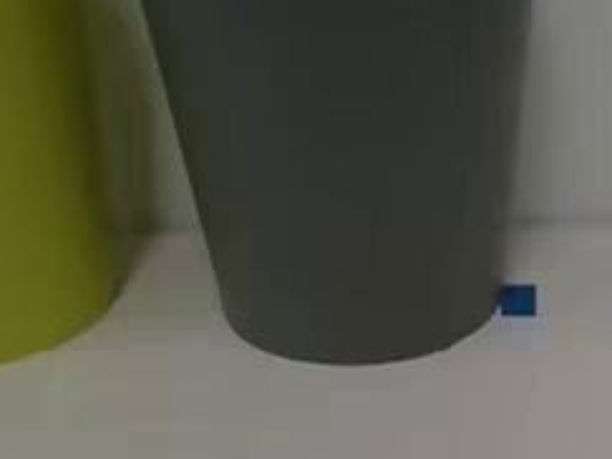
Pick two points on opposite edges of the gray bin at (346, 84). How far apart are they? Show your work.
Physical size ≈ 16.4 cm
Edge pixels: (172, 114), (519, 92)
Apparent size = √((519 − 172)² + (114 − 92)²) = 348 px
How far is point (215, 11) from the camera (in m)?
0.405
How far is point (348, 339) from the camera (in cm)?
49.1
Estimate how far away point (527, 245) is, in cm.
61.6
